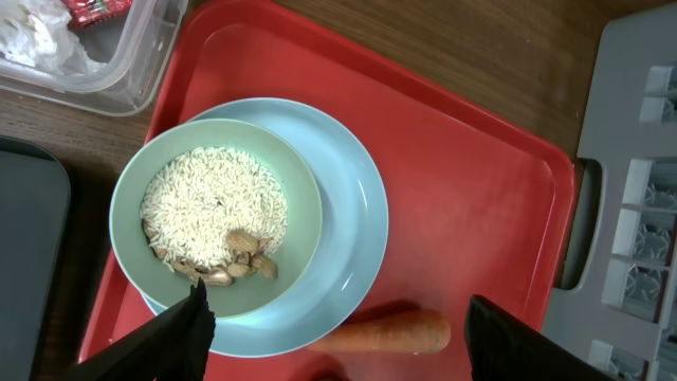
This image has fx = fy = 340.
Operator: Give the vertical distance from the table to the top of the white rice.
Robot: ~2.5 cm
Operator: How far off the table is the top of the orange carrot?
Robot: ~3.6 cm
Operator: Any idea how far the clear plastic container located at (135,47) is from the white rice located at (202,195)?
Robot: ~10.0 cm
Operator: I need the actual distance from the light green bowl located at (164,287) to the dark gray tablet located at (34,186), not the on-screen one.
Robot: ~10.0 cm
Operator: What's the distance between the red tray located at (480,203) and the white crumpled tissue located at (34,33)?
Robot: ~35.4 cm
